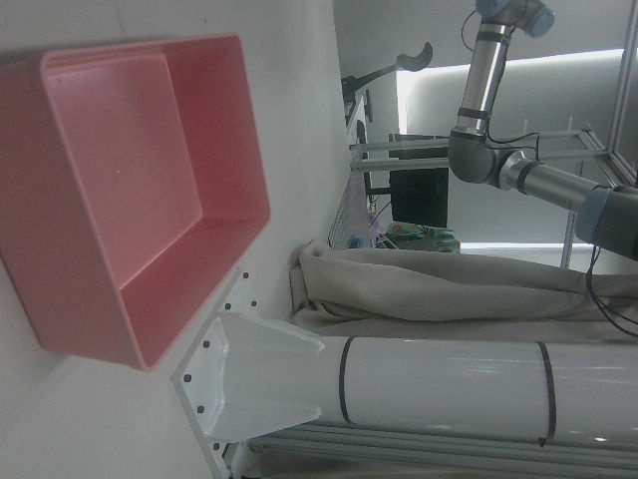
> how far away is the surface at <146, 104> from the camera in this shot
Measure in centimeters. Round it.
53
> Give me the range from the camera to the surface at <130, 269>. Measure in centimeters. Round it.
50
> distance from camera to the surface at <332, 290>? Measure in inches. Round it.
39
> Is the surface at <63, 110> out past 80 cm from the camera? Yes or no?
No
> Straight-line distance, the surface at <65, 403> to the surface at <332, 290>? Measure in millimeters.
642
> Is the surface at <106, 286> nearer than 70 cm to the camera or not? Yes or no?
Yes
